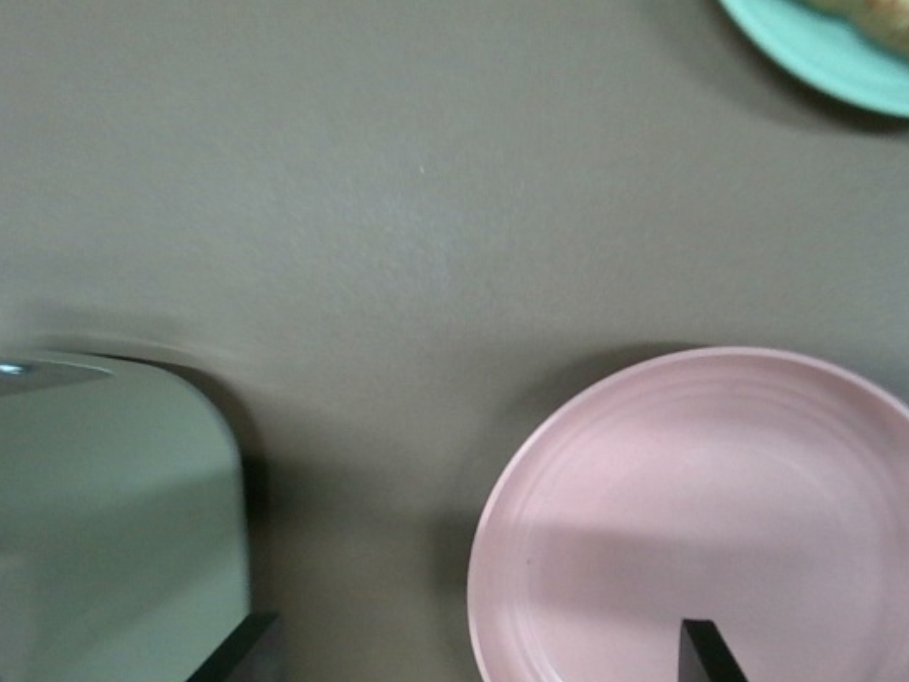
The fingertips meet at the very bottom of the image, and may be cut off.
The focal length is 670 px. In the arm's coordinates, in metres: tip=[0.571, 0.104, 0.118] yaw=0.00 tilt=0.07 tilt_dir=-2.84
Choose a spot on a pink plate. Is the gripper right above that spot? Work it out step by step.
Pink plate: pixel (752, 490)
Spot straight below the gripper: (517, 527)
Error right in the image ≈ 0.096 m
Error up in the image ≈ 0.012 m
Image right, in the arm's axes = (cos(yaw), sin(yaw)) = (cos(0.00), sin(0.00)) = (1.000, 0.000)
Image up, in the arm's axes = (-sin(yaw), cos(yaw)) = (0.000, 1.000)
Move = error right × image right + error up × image up = 0.096 × (1.000, 0.000) + 0.012 × (0.000, 1.000) = (0.096, 0.012) m
Goal = tip + move = (0.571, 0.104) + (0.096, 0.012) = (0.667, 0.116) m
Length of the move = √(0.096² + 0.012²) = 0.097 m
Lined up (within 0.02 m)? 0.097 ≥ 0.02, so no
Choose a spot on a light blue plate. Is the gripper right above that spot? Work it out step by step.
Light blue plate: pixel (814, 44)
Spot straight below the gripper: (517, 527)
Error right in the image ≈ 0.111 m
Error up in the image ≈ 0.179 m
Image right, in the arm's axes = (cos(yaw), sin(yaw)) = (cos(0.00), sin(0.00)) = (1.000, 0.000)
Image up, in the arm's axes = (-sin(yaw), cos(yaw)) = (0.000, 1.000)
Move = error right × image right + error up × image up = 0.111 × (1.000, 0.000) + 0.179 × (0.000, 1.000) = (0.111, 0.179) m
Goal = tip + move = (0.571, 0.104) + (0.111, 0.179) = (0.682, 0.283) m
Length of the move = √(0.111² + 0.179²) = 0.211 m
Lined up (within 0.02 m)? 0.211 ≥ 0.02, so no
